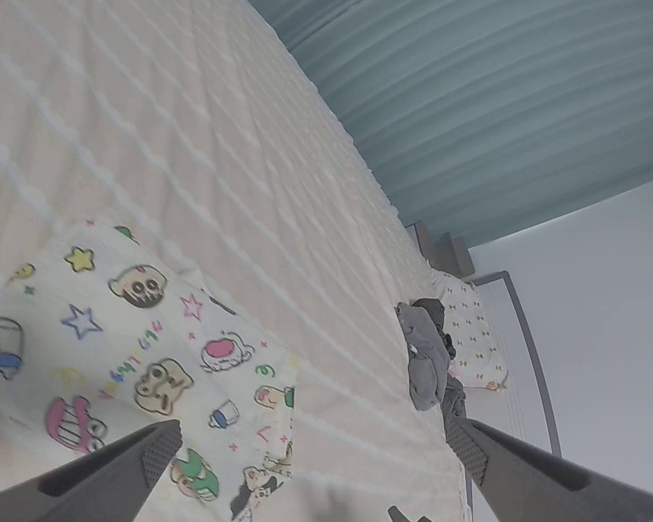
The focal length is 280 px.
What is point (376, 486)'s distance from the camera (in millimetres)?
455

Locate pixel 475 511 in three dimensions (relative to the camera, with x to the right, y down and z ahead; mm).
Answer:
(691, 1102, 904)

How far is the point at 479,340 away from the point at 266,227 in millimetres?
1344

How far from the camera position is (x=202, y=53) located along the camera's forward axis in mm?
483

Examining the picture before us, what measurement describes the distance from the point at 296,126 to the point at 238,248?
0.500 meters

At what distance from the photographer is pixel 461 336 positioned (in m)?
1.323

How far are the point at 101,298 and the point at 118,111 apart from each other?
260 mm

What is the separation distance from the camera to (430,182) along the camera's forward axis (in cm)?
165.5

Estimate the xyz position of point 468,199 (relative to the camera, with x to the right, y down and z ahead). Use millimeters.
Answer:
(910, -403, 1726)

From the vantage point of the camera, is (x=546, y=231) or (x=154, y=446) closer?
(x=154, y=446)

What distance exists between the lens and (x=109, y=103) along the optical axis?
10.75 inches

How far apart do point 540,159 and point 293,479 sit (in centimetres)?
194.2

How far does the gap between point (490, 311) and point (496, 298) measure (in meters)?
0.106

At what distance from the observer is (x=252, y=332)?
29.5 cm

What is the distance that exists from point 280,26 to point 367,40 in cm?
39.6

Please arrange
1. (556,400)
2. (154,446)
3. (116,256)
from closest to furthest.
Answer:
(154,446) → (116,256) → (556,400)

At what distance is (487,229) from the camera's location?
188.9cm

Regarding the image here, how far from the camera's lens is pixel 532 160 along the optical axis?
1.443m

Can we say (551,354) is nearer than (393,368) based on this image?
No

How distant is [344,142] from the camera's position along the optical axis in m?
1.107

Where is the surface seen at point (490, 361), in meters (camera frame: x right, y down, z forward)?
(0.823, 0.489, 1.260)

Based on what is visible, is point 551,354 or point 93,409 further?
point 551,354

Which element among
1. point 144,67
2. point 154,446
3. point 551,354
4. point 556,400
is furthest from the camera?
point 551,354
